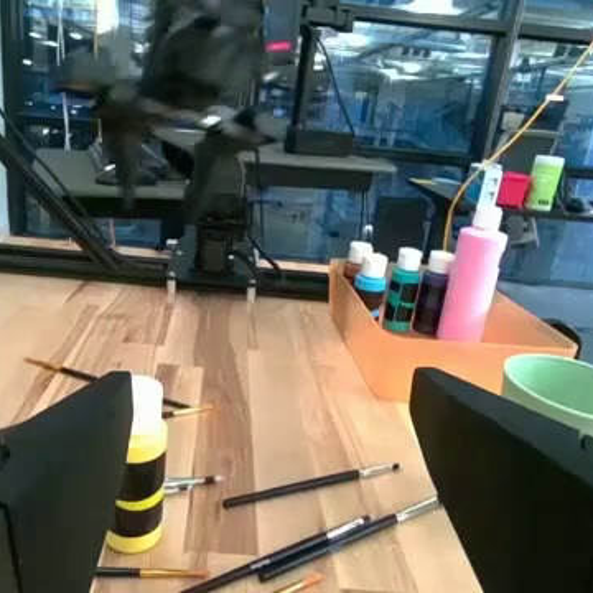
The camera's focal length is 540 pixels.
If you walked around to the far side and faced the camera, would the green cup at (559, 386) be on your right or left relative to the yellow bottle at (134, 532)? left
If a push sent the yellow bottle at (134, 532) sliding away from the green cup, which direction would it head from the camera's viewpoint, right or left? left
